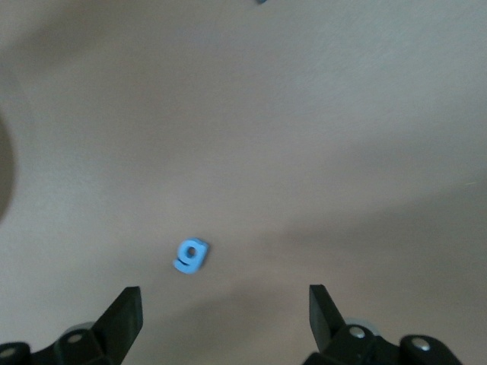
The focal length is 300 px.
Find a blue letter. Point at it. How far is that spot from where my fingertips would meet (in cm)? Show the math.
Where the fingertips would meet: pixel (225, 290), depth ≈ 16.4 cm
Blue letter: pixel (192, 251), depth ≈ 27.9 cm
Ahead = object depth - fingertip depth = 27.9 - 16.4 = 11.5 cm
Right of the fingertips ≈ -3.9 cm
Down from the fingertips ≈ 0.4 cm
Distance = sqrt(ahead^2 + right^2 + down^2) = sqrt(11.5^2 + (-3.9)^2 + 0.4^2) = 12.1 cm
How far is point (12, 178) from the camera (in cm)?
29.4
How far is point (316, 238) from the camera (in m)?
0.271
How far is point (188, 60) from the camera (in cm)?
26.7
